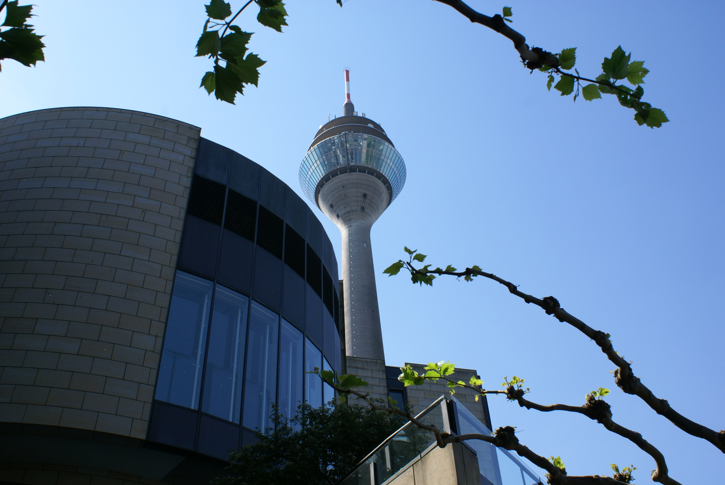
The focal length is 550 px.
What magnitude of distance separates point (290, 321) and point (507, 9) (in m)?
14.9

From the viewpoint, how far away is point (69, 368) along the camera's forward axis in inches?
473

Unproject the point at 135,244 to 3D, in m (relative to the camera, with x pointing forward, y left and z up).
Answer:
(14.52, 5.96, -0.06)

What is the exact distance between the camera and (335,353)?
20906 millimetres

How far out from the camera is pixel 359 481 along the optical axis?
10.0m

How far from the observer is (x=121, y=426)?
11828 millimetres

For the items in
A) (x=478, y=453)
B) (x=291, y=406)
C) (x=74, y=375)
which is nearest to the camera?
(x=478, y=453)

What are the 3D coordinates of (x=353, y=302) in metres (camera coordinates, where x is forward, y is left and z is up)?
(54.84, 0.87, -5.99)

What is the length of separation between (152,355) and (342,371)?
1441cm

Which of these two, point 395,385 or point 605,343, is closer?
point 605,343

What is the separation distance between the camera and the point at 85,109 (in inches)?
675

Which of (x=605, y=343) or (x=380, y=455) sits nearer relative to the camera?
(x=605, y=343)

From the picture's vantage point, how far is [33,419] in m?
11.3

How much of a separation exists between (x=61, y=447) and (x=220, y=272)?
5.85 meters

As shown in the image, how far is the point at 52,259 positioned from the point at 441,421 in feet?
34.8

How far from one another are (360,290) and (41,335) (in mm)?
44234

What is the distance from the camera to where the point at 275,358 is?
52.8 ft

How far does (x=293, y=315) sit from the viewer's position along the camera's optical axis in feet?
58.4

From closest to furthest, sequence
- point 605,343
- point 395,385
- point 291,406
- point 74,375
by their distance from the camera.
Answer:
point 605,343 < point 74,375 < point 291,406 < point 395,385

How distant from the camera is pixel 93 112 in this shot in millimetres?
17094

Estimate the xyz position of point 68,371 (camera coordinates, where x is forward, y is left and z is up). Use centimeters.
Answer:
(1198, 637, -279)

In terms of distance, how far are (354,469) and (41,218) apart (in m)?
10.4

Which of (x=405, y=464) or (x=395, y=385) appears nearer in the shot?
(x=405, y=464)
